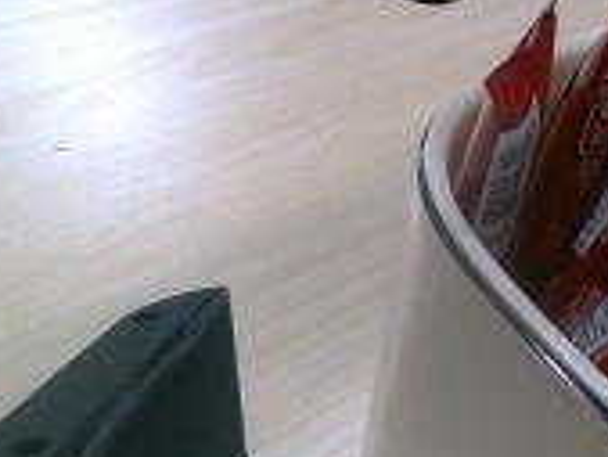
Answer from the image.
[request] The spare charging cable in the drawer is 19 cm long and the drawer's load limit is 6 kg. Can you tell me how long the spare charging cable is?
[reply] The spare charging cable is 19 cm long.
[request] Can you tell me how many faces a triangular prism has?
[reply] Five faces
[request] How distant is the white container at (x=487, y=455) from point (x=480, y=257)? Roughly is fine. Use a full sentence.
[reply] As the crow flies, point (x=480, y=257) to the white container at (x=487, y=455) is 4 cm.
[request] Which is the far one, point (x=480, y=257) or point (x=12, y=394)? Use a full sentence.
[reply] Ranking point (x=480, y=257) and point (x=12, y=394) by depth, the farther comes out as point (x=12, y=394).
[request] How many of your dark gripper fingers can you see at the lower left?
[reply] I can see one dark gripper finger there.
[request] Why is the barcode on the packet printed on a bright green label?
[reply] The barcode is on a whitish label, not a bright green one.
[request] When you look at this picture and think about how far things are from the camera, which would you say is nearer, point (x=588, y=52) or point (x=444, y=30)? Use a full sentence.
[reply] Between point (x=588, y=52) and point (x=444, y=30), the one closer to the camera is point (x=588, y=52).
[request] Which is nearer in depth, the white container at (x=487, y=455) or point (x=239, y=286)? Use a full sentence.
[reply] The white container at (x=487, y=455) and point (x=239, y=286) differ in depth, and the closer of them is the white container at (x=487, y=455).
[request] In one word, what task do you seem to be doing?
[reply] Picking
